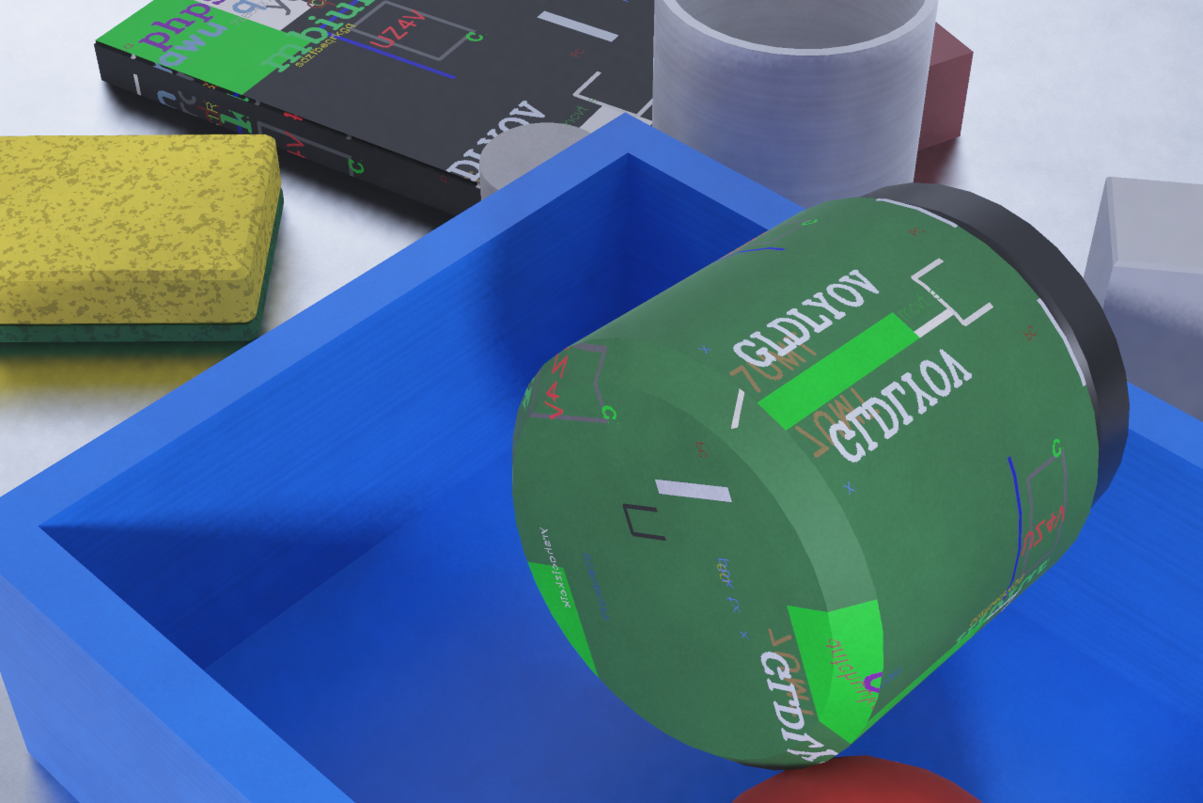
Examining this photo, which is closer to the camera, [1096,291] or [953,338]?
[953,338]

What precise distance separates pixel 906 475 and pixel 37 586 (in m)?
0.170

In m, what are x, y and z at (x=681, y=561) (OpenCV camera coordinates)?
(0.014, 0.029, 0.336)

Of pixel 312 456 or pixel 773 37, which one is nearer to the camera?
pixel 312 456

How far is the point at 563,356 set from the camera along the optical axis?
0.343 m

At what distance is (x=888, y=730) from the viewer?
430 millimetres

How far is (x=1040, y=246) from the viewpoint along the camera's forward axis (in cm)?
36.7

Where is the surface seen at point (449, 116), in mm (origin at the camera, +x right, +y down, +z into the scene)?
(-47, -89, 587)

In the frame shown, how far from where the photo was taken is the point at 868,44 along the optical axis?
480 mm

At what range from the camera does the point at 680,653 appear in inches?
13.71

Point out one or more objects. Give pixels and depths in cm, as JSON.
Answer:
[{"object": "jar", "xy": [818, 466], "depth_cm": 31.1}]

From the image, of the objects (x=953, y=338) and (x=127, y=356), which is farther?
(x=127, y=356)

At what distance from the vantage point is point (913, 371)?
0.330 m

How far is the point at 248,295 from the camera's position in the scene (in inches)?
20.53

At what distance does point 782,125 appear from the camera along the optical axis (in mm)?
491

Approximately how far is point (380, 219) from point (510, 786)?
0.214 metres

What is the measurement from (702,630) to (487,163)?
0.197m

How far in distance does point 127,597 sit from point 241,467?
0.122 ft
